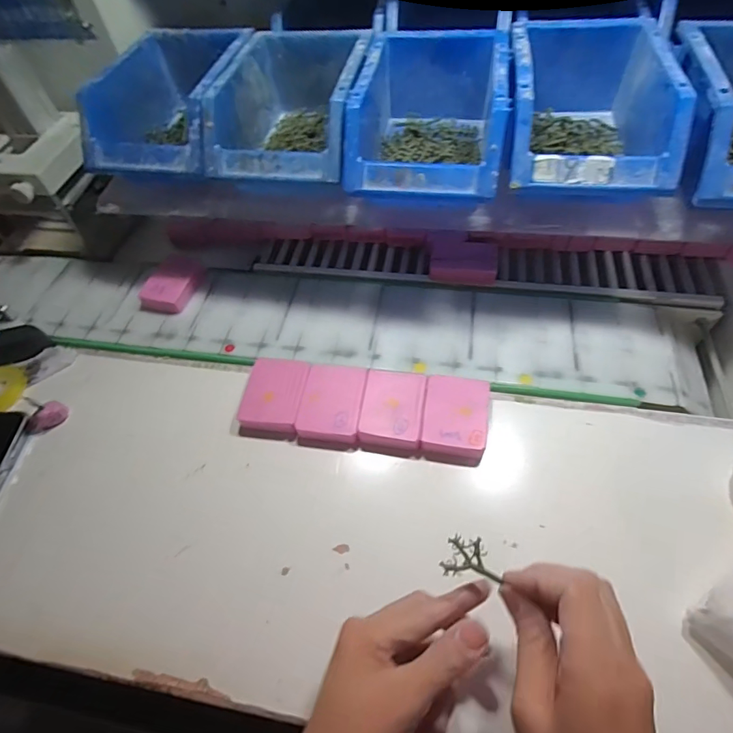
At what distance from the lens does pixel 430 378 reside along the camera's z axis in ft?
1.320

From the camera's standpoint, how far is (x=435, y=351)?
43.1 centimetres

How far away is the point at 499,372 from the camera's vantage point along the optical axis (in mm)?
412

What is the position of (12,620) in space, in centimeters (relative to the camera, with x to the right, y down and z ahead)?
(-28.1, 20.2, 35.9)

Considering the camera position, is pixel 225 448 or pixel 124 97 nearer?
pixel 225 448

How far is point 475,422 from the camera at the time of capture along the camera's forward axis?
1.225ft

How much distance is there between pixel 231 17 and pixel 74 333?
460 mm

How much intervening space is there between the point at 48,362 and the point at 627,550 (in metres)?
0.569

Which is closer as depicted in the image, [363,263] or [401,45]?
[401,45]

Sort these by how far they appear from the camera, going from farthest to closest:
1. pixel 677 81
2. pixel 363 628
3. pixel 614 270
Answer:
1. pixel 614 270
2. pixel 677 81
3. pixel 363 628

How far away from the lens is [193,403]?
418 mm

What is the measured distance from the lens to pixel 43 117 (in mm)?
508

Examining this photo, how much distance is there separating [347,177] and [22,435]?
37.0cm

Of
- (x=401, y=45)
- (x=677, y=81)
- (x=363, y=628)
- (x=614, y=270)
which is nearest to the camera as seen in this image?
(x=363, y=628)

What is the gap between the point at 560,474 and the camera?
0.395 m

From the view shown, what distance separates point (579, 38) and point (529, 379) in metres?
0.314

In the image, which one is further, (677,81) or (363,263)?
(363,263)

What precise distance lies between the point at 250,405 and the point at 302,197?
195 millimetres

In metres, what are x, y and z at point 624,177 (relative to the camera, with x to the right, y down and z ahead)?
(0.197, -0.145, 0.346)

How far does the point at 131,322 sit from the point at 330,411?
0.250 metres

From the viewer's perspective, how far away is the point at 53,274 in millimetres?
527

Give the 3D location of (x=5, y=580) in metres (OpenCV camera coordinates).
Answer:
(-0.289, 0.172, 0.362)

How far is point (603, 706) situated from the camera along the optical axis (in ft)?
0.651
